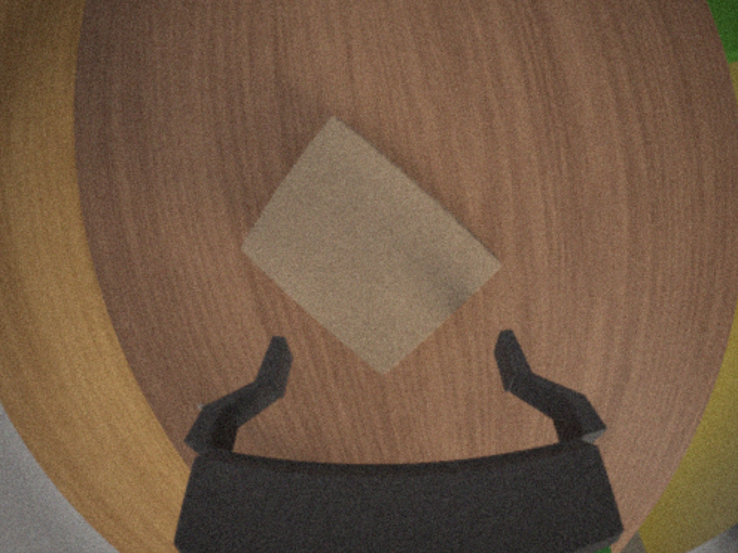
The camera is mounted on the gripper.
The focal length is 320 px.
Operator: Identify the one closer to the camera: the surface at (x=124, y=232) or the surface at (x=655, y=26).
Robot: surface at (x=655, y=26)
Operator: I want to know how far the surface at (x=424, y=34) is from the camera. (in meters) Just the number.
Robot: 0.124
Operator: The surface at (x=457, y=262) and the box located at (x=366, y=247): distance (meters)? Just the number.
Robot: 0.040
Operator: Find the depth of the box located at (x=366, y=247). (in meters) Just the number.
Robot: 0.140
Operator: How far into the scene is the surface at (x=109, y=86), counting from the camera (meters)? Just the number.
Robot: 0.175
Operator: How distant is the surface at (x=408, y=254) from the surface at (x=424, y=34) (meters)? Just the number.
Robot: 0.113
Operator: What is the depth value of the surface at (x=457, y=262) (meters)? Just the number.
Robot: 0.132
